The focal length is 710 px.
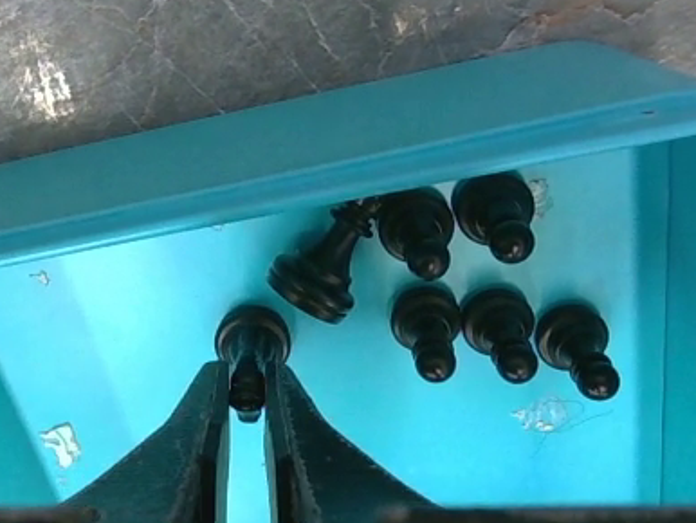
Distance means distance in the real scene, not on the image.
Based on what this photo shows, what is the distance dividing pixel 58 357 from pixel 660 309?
141mm

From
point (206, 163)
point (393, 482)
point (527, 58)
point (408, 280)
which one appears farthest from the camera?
point (408, 280)

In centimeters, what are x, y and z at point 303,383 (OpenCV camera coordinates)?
(-1.1, 3.0, 17.1)

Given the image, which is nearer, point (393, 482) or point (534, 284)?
point (393, 482)

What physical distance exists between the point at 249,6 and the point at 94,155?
0.04m

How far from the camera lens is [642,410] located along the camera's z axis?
0.587ft

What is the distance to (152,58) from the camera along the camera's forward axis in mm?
141

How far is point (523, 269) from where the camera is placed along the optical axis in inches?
6.38

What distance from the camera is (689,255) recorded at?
151 mm

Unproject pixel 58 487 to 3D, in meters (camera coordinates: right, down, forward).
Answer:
(-0.079, 0.062, 0.181)

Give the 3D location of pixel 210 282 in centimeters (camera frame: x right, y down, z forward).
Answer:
(-3.2, 0.5, 15.9)

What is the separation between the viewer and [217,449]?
0.10 meters

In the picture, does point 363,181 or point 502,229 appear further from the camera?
point 502,229

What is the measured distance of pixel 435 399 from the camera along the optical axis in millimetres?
175

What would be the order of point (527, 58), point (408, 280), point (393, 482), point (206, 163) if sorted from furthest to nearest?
point (408, 280) → point (527, 58) → point (206, 163) → point (393, 482)

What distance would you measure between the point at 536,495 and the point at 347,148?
124mm

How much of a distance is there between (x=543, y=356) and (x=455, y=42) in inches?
2.85

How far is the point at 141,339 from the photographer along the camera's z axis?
0.17 meters

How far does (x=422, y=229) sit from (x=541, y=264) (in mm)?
32

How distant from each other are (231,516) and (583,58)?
140 mm

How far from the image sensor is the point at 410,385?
6.81 inches

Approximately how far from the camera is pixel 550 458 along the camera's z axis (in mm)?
184
